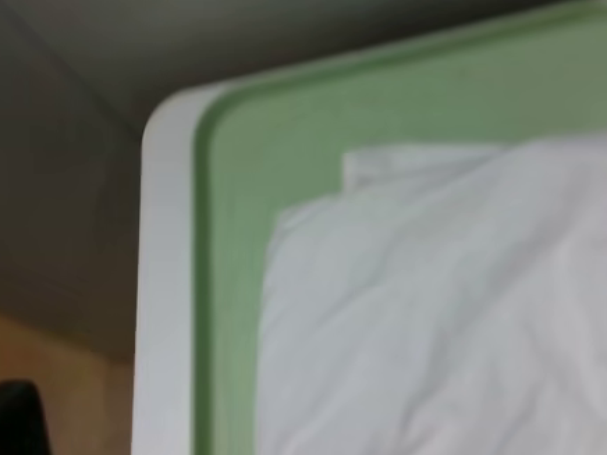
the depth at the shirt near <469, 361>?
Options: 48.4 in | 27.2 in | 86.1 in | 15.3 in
15.3 in

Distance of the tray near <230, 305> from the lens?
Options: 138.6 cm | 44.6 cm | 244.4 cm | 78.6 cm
44.6 cm

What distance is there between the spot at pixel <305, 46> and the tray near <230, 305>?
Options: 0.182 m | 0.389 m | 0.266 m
0.182 m

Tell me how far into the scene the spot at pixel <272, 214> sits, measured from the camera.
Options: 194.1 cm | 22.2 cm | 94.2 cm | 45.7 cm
45.7 cm

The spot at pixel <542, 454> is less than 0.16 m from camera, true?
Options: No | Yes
No

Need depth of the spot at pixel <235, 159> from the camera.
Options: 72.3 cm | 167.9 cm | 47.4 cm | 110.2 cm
47.4 cm

